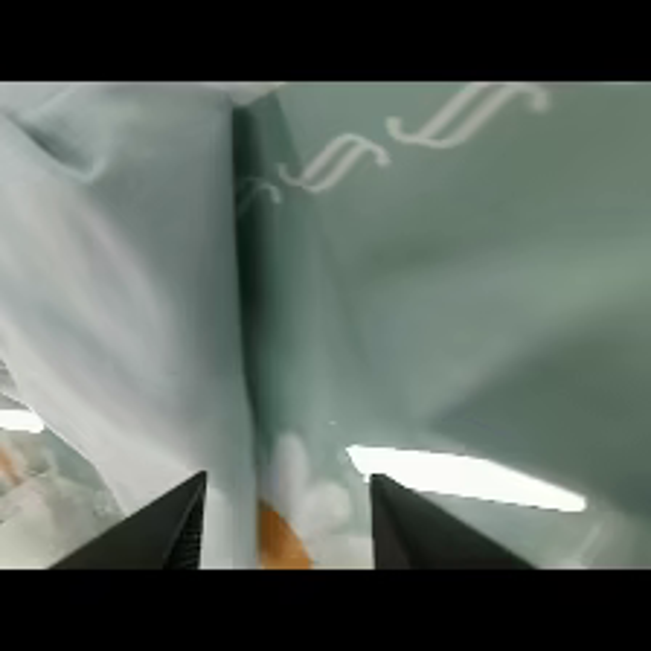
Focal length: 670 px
Looking through the camera, the spot at pixel (210, 172) is about 7.1 inches away.
Measured from the camera, the spot at pixel (417, 219) is 5.7 inches away.
Of the two, the spot at pixel (271, 324) and the spot at pixel (483, 190), the one nearest the camera is the spot at pixel (483, 190).
The camera sees the spot at pixel (387, 489) at a depth of 7.0 inches.
